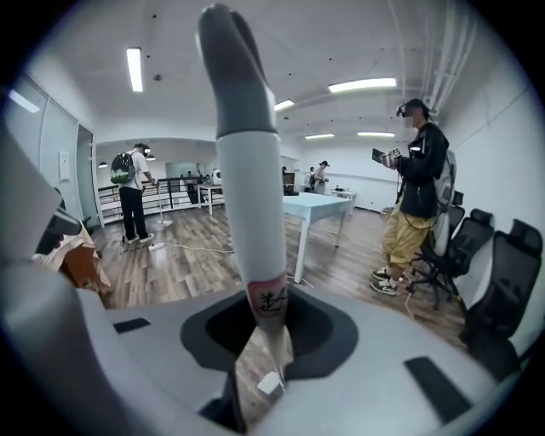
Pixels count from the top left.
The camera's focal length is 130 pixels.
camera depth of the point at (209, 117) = 3.15 m
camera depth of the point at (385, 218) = 3.89 m
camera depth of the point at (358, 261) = 1.54 m
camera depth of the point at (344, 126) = 3.97 m
